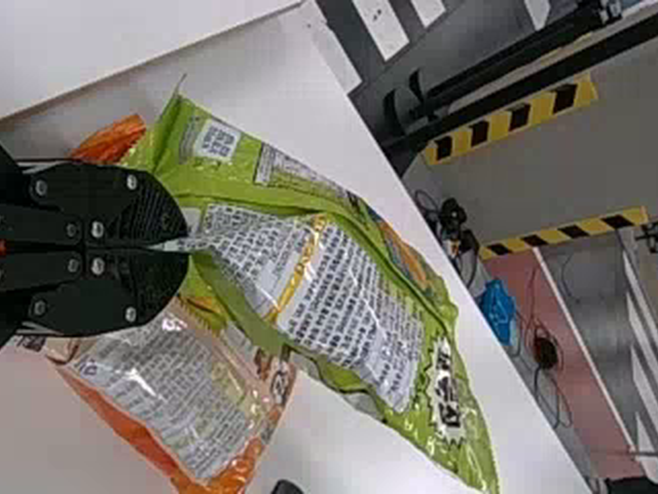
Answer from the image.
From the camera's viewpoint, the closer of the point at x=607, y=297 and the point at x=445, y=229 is the point at x=445, y=229.
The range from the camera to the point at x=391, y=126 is 2.14 meters.
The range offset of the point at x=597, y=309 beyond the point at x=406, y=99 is 2.01 meters.
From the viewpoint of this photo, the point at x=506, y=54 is 2.24 meters away.
